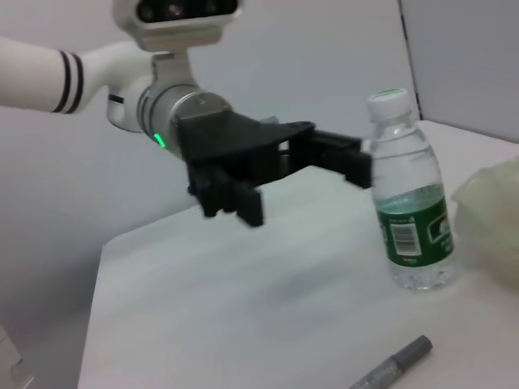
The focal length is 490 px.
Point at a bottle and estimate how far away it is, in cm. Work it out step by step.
Position in the image: (409, 203)
Opposite edges: (387, 91), (428, 289)
Size in the image = √((428 − 387)² + (289 − 91)²) = 202 px
True size ≈ 18.0 cm
Depth = focal length × true size ÷ size in the image = 490 × 18.0 ÷ 202 = 43.7 cm
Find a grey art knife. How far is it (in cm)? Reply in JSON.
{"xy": [393, 365], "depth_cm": 35.7}
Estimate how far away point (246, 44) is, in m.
0.794
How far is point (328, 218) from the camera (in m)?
0.640
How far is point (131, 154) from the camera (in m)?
0.807
